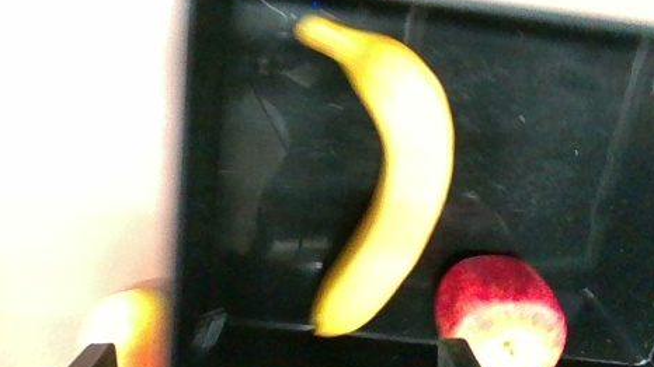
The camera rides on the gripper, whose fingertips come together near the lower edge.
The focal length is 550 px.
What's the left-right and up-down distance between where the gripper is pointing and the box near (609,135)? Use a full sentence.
Pointing the fingers straight at the box calls for a shift of 18 cm to the right and 6 cm up.
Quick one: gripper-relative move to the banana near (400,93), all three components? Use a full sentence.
Reaching the banana near (400,93) means the fingers travel 5 cm to the right, 8 cm up and 11 cm forward.
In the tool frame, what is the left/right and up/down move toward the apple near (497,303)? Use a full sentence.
The gripper should go 11 cm to the right and 3 cm down.
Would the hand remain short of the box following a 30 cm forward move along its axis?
no
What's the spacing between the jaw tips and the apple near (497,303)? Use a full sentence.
The gap between the jaw tips and the apple near (497,303) is about 17 cm.
